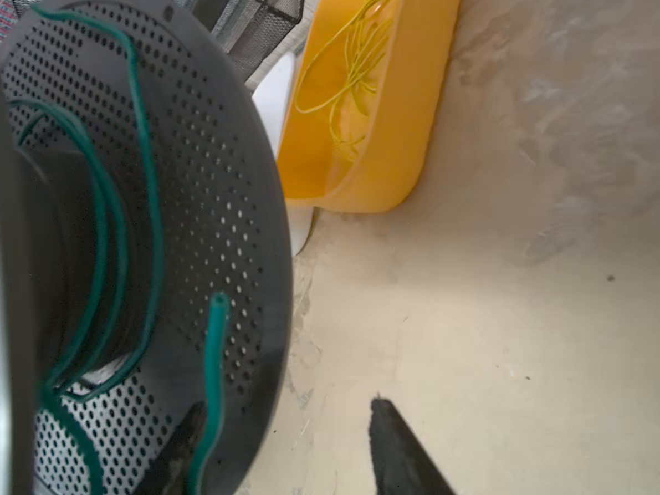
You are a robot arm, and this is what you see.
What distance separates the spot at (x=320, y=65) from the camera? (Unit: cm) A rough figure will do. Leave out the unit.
39
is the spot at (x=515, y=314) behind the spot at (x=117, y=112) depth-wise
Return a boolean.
true
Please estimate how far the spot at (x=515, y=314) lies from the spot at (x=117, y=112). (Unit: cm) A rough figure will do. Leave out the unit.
21
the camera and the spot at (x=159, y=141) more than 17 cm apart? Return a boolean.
false
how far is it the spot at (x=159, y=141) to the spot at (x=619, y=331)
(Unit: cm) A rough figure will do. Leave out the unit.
20
